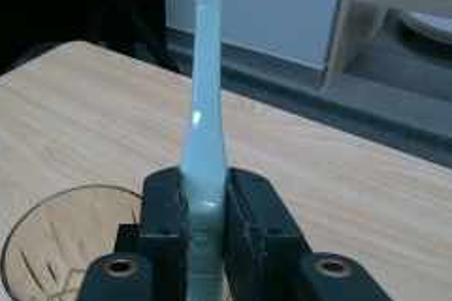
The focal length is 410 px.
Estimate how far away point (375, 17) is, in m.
1.608
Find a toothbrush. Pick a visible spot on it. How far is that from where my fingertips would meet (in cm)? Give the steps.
Where the fingertips would meet: pixel (201, 200), depth ≈ 11.2 cm
Toothbrush: pixel (204, 162), depth ≈ 10.0 cm
Forward = object depth - fingertip depth = 10.0 - 11.2 = -1.2 cm
Right of the fingertips ≈ 0.0 cm
Down from the fingertips ≈ -1.0 cm
Straight-line distance = √(forward² + right² + down²) = √((-1.2)² + 0.0² + (-1.0)²) = 1.6 cm
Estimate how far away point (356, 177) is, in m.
0.347
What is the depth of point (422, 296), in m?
0.265
